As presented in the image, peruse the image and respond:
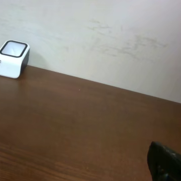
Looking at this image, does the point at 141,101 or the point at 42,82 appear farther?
the point at 141,101

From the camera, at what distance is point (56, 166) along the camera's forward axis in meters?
0.27

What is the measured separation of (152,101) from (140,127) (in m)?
0.20

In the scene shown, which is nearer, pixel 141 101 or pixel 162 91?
pixel 141 101

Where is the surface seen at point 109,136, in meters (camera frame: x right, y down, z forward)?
(0.042, 0.105, 0.384)

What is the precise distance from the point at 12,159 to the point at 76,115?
0.19m

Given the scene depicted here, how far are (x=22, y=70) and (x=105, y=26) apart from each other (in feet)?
1.03

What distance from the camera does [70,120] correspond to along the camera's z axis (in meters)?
0.39

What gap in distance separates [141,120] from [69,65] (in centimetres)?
31.1

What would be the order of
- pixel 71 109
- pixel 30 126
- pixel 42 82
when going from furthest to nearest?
1. pixel 42 82
2. pixel 71 109
3. pixel 30 126

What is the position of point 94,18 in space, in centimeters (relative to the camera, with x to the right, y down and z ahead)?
(1.1, -23.3, 53.7)

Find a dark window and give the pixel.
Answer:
[11,53]

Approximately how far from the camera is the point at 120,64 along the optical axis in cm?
60.9

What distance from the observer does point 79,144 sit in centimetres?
33.5

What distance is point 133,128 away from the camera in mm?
437

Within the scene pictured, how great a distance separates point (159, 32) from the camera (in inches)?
21.92

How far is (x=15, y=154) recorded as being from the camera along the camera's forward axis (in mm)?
266

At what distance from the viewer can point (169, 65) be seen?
0.61 meters
